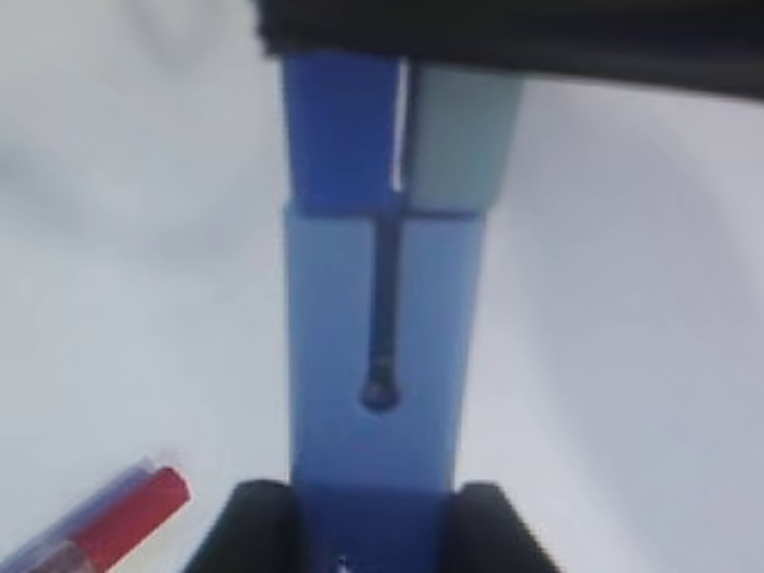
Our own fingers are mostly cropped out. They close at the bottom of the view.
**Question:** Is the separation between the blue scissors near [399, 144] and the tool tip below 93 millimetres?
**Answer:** yes

